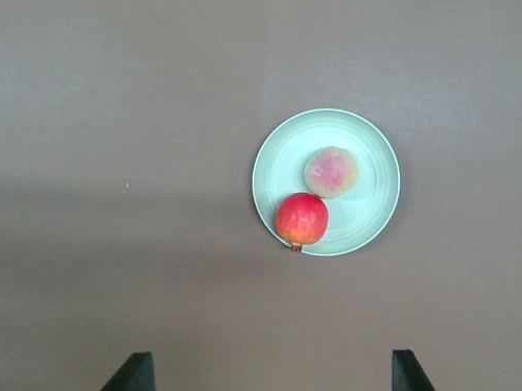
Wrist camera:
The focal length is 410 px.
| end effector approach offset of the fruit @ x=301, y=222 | 41.1cm |
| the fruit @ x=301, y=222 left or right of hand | right |
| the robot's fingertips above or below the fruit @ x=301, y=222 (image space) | below |
